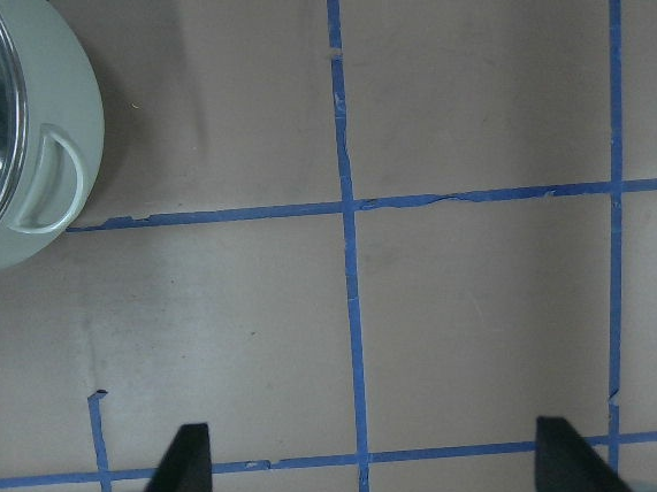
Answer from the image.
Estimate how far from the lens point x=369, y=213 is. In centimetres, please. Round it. Around 47 centimetres
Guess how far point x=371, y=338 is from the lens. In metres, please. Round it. Around 0.49 metres
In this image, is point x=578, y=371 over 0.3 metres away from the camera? Yes
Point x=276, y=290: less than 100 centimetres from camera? Yes
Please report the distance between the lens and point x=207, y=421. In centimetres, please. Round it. Around 50 centimetres
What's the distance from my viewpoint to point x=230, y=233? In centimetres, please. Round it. Around 47 centimetres
